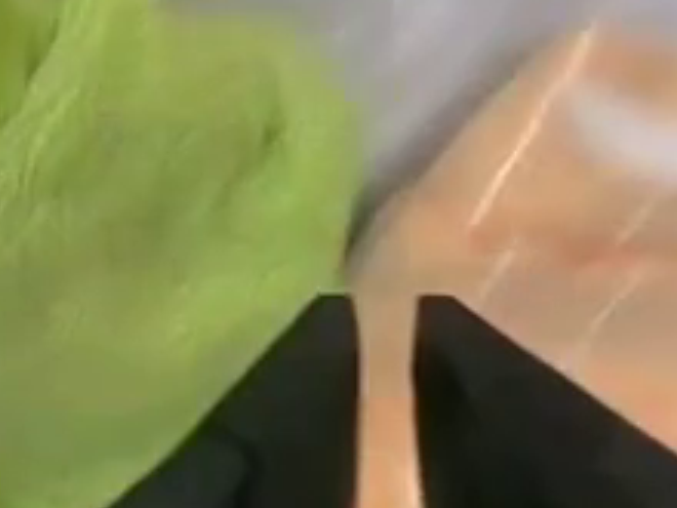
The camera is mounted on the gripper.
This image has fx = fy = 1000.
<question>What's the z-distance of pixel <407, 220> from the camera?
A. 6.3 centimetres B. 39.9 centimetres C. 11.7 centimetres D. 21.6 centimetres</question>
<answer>D</answer>
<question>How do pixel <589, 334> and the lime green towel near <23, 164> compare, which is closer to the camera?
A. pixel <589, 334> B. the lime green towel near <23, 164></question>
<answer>B</answer>
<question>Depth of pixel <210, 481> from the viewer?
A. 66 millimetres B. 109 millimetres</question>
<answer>A</answer>
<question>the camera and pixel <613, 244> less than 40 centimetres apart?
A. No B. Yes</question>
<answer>B</answer>
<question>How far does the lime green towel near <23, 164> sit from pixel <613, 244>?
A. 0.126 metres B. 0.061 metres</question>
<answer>A</answer>
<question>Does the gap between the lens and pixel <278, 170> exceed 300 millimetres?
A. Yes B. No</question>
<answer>B</answer>
